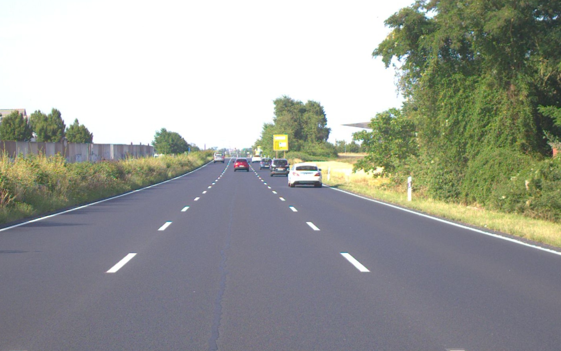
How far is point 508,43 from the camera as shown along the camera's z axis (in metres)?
54.3

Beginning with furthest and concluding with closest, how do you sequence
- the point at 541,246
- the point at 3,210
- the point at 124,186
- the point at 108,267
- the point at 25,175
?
the point at 124,186, the point at 25,175, the point at 3,210, the point at 541,246, the point at 108,267

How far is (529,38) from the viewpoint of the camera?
53.5 m

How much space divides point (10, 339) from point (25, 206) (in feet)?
85.2

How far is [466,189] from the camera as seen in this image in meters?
55.7

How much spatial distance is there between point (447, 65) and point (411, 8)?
9.00 ft

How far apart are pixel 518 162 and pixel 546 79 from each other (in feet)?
23.8

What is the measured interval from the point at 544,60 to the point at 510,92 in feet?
5.91

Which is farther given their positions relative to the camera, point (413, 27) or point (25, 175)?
point (413, 27)

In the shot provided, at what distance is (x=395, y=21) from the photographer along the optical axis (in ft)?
175

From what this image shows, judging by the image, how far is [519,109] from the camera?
5389 cm

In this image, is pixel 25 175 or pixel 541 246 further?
pixel 25 175

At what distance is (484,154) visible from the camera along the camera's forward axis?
54.7 m

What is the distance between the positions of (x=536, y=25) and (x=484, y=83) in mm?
3043

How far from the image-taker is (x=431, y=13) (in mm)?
53115

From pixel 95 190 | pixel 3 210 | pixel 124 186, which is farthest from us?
pixel 124 186

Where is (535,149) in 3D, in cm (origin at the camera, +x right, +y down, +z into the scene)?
(1002, -101, 5411)

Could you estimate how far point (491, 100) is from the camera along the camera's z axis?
54140 mm

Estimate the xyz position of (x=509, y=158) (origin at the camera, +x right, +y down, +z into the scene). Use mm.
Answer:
(8720, -640, 52495)

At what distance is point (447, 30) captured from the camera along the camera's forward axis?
177 ft

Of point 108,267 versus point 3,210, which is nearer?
point 108,267

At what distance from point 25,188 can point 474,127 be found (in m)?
21.5

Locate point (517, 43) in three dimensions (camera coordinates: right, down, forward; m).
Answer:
(9.24, -5.12, 53.61)
